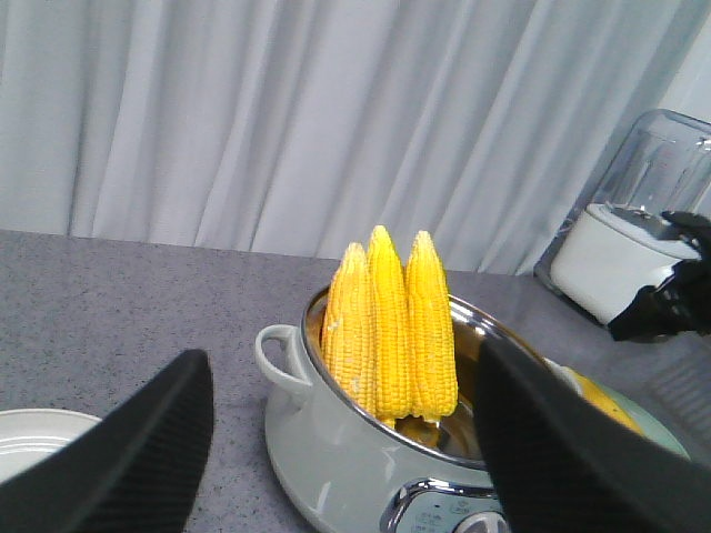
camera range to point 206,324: 64 cm
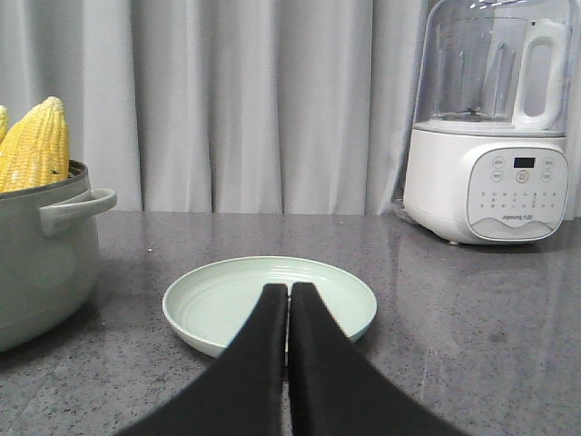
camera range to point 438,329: 44 cm
